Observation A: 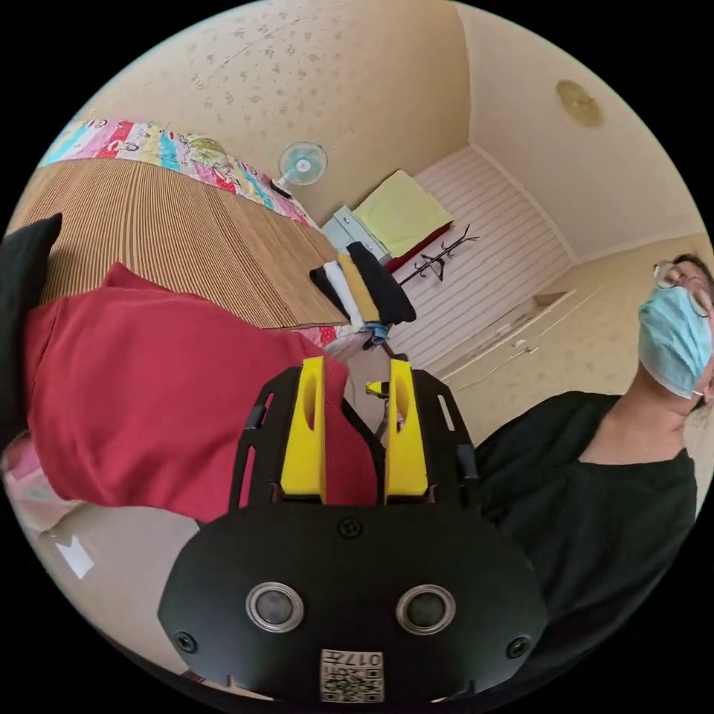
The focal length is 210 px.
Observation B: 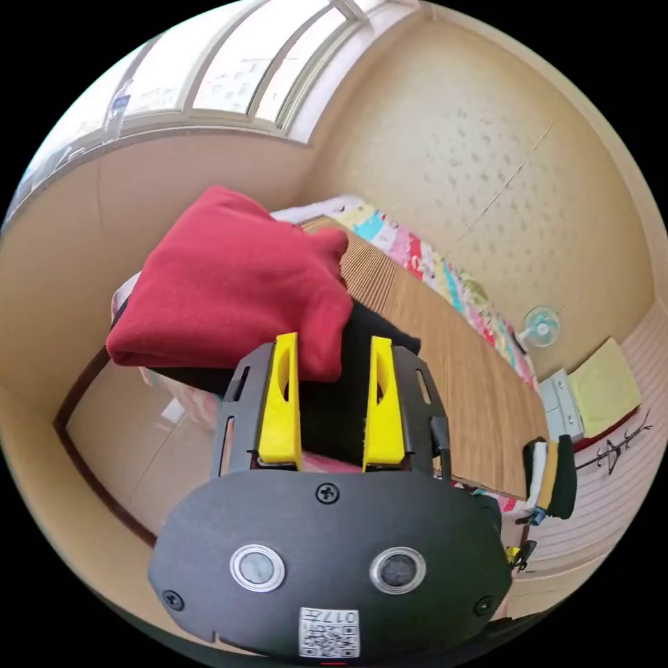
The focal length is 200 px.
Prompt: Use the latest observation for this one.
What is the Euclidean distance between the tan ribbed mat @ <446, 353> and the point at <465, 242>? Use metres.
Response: about 1.82 m

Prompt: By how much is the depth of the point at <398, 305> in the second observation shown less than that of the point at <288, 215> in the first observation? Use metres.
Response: 0.58 m

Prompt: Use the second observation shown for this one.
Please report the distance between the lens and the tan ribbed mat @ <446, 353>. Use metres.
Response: about 0.93 m

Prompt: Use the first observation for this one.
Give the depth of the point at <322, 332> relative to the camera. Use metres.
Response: about 1.03 m

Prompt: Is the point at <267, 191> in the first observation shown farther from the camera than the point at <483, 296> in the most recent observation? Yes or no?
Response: no

